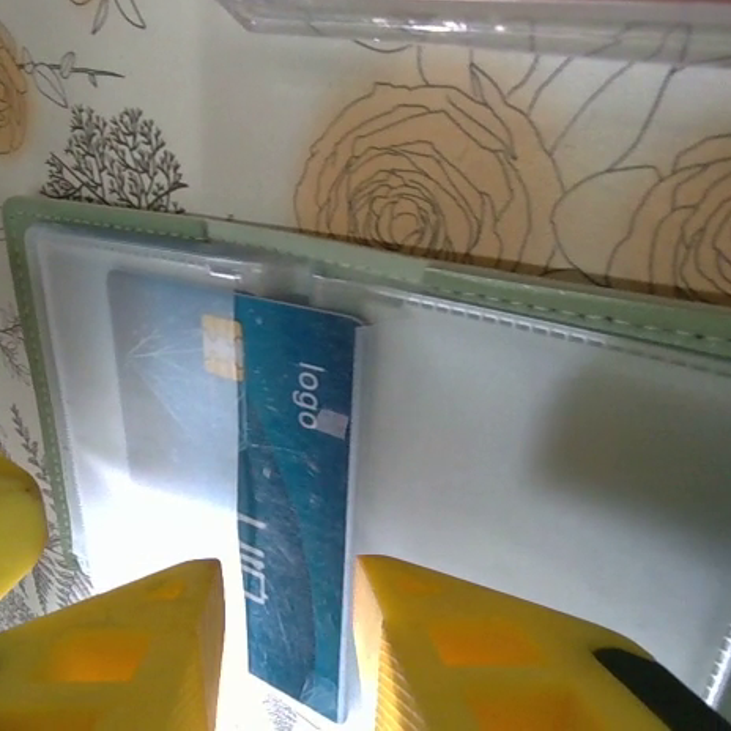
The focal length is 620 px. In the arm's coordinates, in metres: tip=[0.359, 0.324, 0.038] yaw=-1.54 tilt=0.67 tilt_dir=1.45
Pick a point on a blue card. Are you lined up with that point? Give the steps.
Blue card: pixel (298, 478)
Spot straight below the gripper: (352, 528)
Gap right in the picture: about -0.011 m
Gap up in the picture: about 0.007 m
Picture right, in the arm's axes = (cos(yaw), sin(yaw)) = (cos(-1.54), sin(-1.54)) = (0.031, -1.000)
Picture up, in the arm's axes = (-sin(yaw), cos(yaw)) = (1.000, 0.031)
Move = gap right * picture right + gap up * picture up = -0.011 * (0.031, -1.000) + 0.007 * (1.000, 0.031) = (0.007, 0.011) m
New position = tip + move = (0.359, 0.324) + (0.007, 0.011) = (0.366, 0.335) m
Length of the move = sqrt(0.007^2 + 0.011^2) = 0.013 m
Lined up (within 0.02 m)? 0.013 < 0.02, so yes
